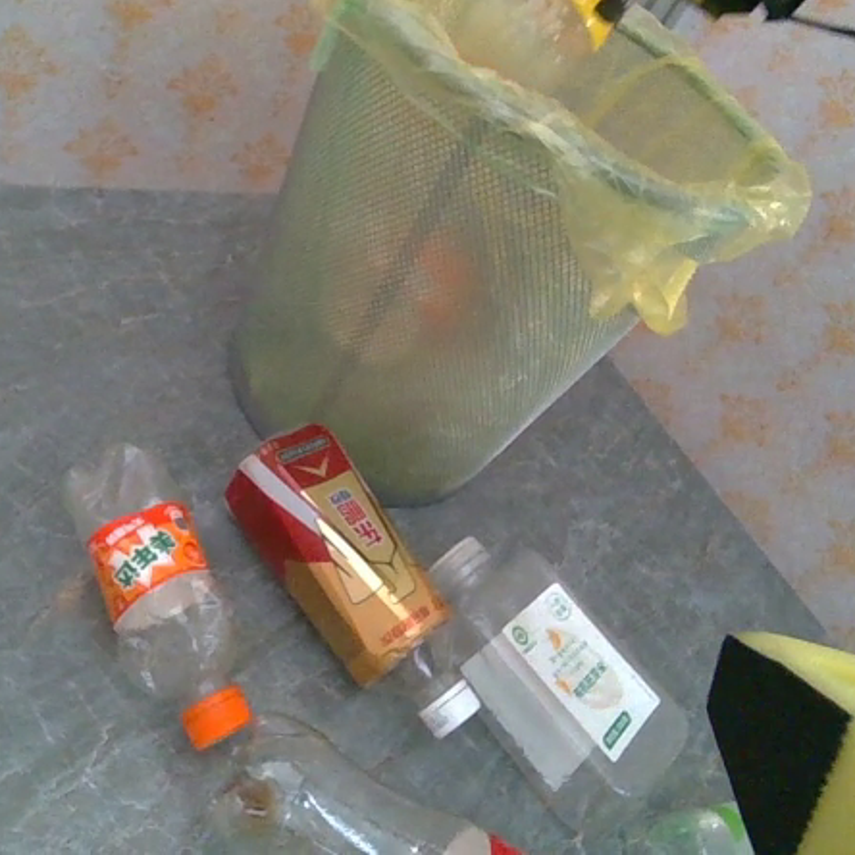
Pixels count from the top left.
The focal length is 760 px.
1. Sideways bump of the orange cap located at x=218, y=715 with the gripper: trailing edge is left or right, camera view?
Right.
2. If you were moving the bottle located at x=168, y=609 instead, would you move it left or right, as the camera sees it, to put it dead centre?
Right.
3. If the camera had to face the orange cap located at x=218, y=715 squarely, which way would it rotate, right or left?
Left.
